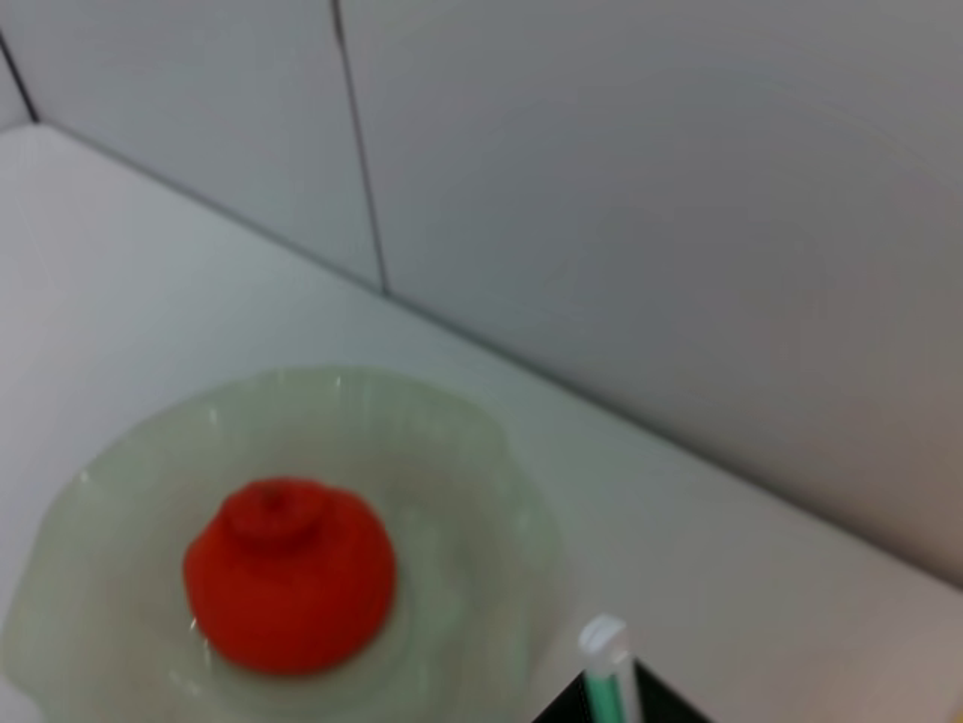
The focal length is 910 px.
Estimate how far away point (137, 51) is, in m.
0.589
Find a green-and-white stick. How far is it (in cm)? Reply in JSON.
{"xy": [607, 665], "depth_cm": 25.8}
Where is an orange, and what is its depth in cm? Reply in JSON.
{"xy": [291, 574], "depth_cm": 36.4}
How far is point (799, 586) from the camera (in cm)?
40.8
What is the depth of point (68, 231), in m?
0.638
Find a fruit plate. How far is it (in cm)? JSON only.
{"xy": [452, 425], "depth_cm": 42.6}
